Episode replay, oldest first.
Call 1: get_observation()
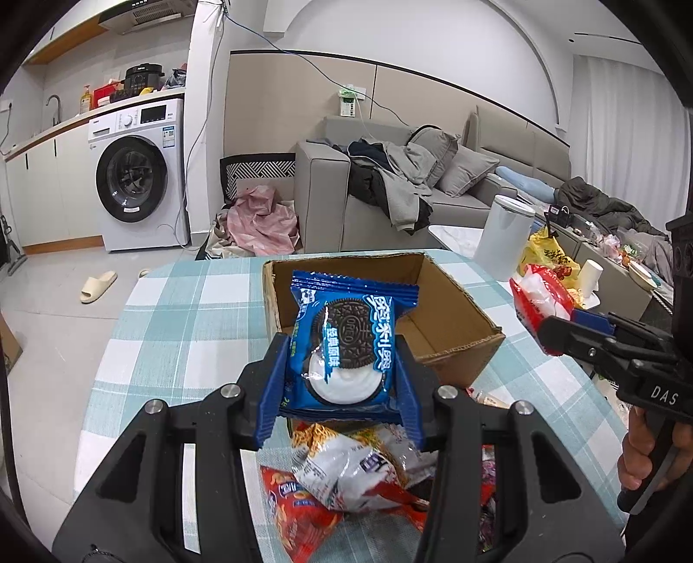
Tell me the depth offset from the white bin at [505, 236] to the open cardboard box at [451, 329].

My estimate is -1.3 feet.

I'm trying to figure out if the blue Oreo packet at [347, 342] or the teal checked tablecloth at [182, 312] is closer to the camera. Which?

It looks like the blue Oreo packet is nearer.

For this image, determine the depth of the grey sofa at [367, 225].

Looks like 5.4 feet.

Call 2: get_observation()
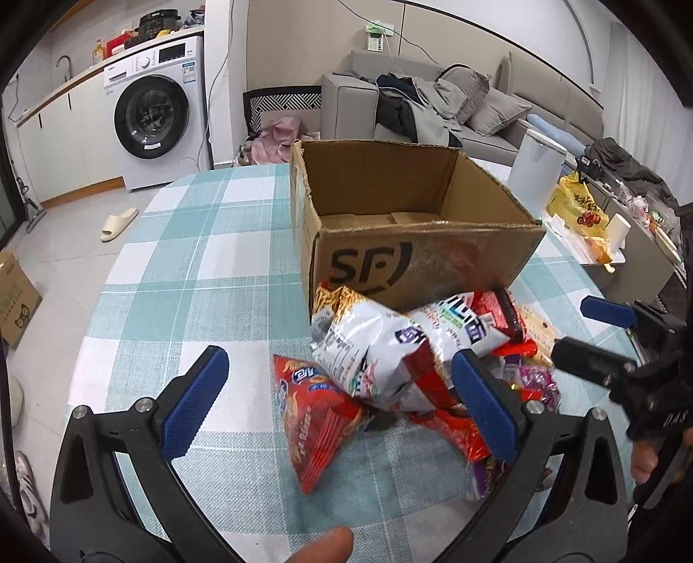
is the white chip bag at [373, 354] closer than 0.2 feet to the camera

nope

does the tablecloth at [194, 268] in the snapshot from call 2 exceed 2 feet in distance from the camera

nope

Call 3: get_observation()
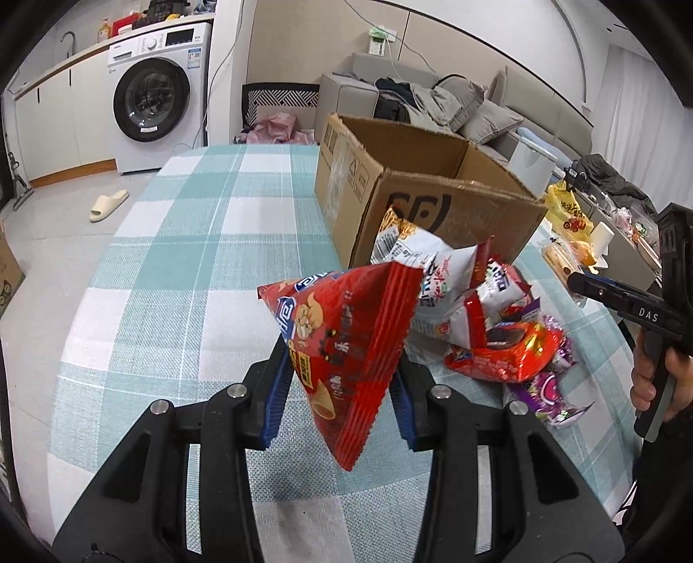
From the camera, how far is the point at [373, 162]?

I'd say 0.6 feet.

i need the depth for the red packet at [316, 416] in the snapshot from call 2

Roughly 0.4 feet from the viewpoint.

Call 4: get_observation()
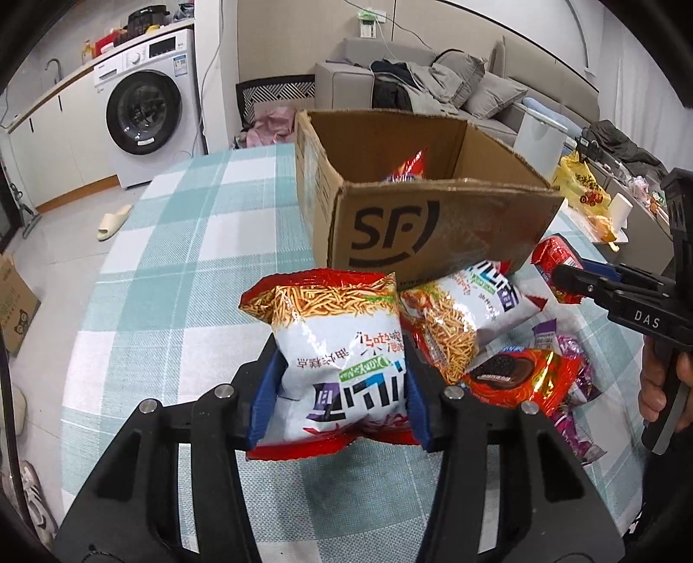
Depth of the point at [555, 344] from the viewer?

That's 0.4 feet.

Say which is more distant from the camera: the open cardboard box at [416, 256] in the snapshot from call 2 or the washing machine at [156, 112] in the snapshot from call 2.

Looks like the washing machine.

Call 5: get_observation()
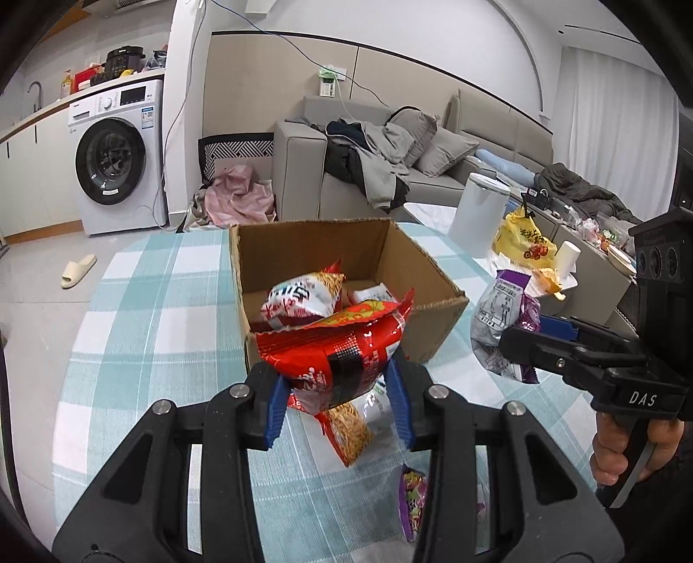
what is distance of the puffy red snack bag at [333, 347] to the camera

Close to 0.3 feet.

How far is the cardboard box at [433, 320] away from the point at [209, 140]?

About 7.1 feet, straight-line.

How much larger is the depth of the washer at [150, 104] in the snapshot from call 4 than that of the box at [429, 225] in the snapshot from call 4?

Around 3.0 feet deeper.

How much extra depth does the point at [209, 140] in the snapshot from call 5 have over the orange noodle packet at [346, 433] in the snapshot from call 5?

5.1 feet farther.

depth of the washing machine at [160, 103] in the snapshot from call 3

Looks like 3.8 feet.

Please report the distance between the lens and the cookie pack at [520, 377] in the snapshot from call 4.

I'd estimate 0.4 feet.

